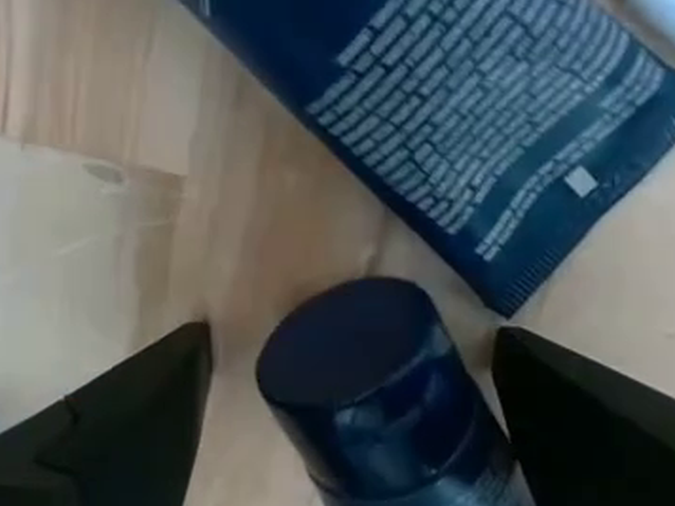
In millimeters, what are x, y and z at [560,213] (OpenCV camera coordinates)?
(32, -6, 91)

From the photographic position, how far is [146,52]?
89 mm

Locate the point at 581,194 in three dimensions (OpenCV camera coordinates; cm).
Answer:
(3.5, -0.8, 9.1)

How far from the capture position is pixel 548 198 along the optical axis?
0.089 meters

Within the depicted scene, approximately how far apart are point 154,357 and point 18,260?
1.26 inches

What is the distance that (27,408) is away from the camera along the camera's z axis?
0.345 ft

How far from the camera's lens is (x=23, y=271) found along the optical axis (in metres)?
0.098

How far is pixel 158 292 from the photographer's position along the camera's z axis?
0.101 meters

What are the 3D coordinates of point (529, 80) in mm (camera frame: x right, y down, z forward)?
(25, -23, 82)

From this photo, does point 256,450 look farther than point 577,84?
Yes

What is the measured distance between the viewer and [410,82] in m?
0.078

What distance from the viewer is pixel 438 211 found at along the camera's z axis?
87 mm

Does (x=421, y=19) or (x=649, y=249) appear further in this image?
(x=649, y=249)

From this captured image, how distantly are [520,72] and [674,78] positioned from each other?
2.5 centimetres

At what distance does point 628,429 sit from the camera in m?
0.072

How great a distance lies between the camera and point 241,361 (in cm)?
10.6

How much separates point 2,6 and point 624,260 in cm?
10.5

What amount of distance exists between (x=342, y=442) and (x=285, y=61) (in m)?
0.052

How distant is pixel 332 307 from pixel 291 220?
0.051ft

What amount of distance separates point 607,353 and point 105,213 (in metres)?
0.089
